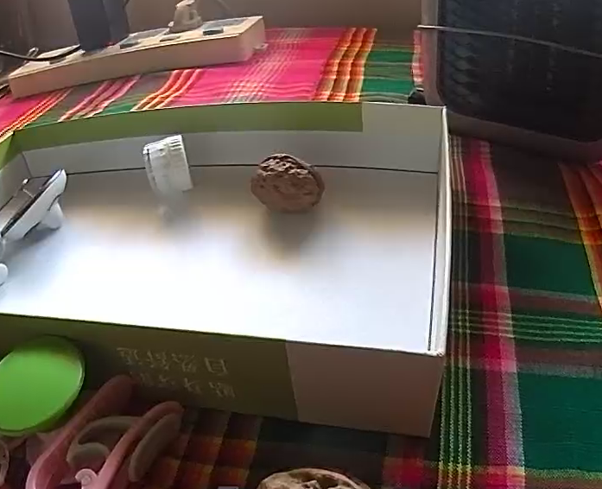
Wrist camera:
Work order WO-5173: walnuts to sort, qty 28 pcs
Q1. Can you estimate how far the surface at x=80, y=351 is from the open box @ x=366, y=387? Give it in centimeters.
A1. 8.2 centimetres

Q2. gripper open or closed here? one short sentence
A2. I can't tell, since no gripper jaws are clearly visible.

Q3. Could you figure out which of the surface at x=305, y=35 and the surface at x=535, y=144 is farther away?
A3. The surface at x=305, y=35

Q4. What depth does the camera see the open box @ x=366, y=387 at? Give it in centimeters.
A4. 12.6 centimetres

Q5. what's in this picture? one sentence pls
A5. An open white and green box holding a brown walnut-like object, a white ridged cap and another white item sits on a colorful plaid cloth, with a power strip behind it.

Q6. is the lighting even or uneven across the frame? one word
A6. Uneven

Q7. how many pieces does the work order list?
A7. 28 pcs

